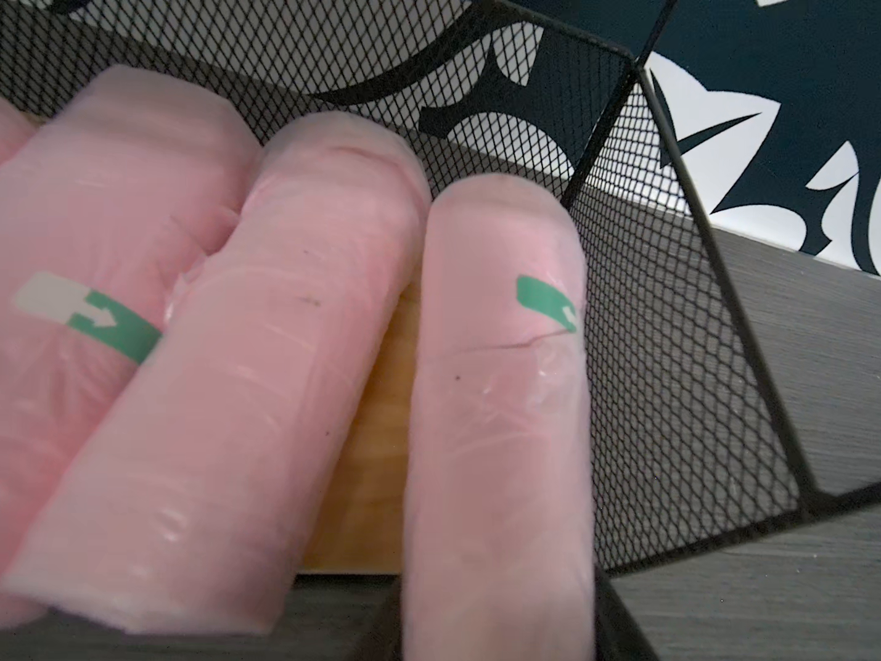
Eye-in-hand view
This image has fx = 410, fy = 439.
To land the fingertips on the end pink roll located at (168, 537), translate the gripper 5.9 cm left, 2.7 cm up and 1.0 cm back.
